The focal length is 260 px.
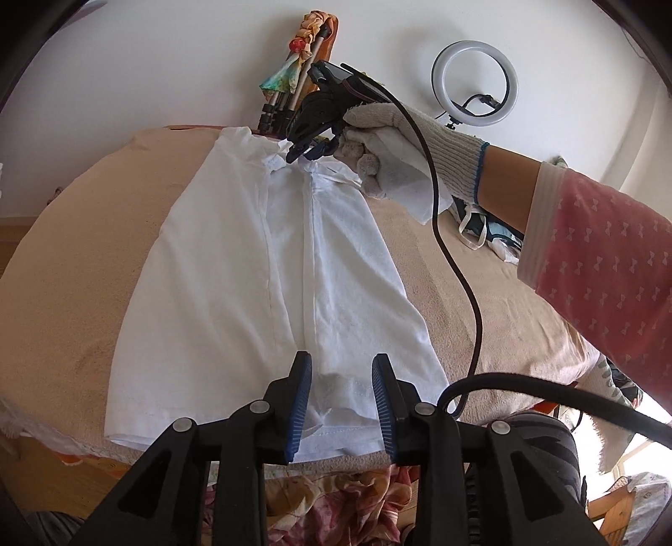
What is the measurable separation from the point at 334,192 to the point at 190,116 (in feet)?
1.555

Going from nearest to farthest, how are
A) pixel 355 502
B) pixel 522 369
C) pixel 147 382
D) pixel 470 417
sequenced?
pixel 147 382
pixel 470 417
pixel 522 369
pixel 355 502

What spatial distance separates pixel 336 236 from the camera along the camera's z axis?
0.262m

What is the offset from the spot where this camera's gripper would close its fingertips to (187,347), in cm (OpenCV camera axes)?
(-9.0, 0.0, 0.2)

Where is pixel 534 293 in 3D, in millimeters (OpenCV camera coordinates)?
(395, 8, 411)

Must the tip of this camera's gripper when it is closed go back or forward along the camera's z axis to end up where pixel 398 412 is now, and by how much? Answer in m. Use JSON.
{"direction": "back", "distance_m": 0.055}

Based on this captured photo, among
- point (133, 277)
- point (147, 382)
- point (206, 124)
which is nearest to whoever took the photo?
point (147, 382)

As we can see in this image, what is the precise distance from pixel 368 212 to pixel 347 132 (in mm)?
120

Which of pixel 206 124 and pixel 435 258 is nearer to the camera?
pixel 435 258

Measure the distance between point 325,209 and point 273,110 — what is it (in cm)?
36.2

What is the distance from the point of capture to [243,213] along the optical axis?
233 mm

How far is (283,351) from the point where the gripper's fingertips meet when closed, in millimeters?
41

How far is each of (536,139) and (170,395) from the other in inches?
43.96

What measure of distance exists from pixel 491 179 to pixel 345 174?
0.891 feet

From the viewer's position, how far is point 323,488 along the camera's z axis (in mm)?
374

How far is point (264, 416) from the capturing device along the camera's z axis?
7.2 centimetres

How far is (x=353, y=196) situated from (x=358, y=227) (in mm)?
85

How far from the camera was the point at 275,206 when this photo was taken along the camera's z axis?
264mm

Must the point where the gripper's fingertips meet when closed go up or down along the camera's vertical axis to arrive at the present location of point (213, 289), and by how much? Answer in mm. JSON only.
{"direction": "up", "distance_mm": 35}

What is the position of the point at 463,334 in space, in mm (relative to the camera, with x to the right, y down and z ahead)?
(124, 45, 233)

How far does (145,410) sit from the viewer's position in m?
0.098

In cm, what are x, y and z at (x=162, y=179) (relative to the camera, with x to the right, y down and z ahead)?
(-22.3, -13.9, 24.6)

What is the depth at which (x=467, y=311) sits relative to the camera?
265mm

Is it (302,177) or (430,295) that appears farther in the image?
(302,177)

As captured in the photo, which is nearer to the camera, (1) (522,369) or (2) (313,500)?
(1) (522,369)

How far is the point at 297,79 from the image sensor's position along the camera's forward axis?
1.320 feet

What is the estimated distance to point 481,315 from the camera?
0.271 metres
